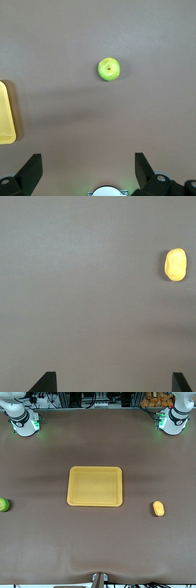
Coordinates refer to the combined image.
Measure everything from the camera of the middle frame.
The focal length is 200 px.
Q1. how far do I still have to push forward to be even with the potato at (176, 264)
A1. 36.7 centimetres

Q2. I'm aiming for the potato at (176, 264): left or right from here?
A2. Right

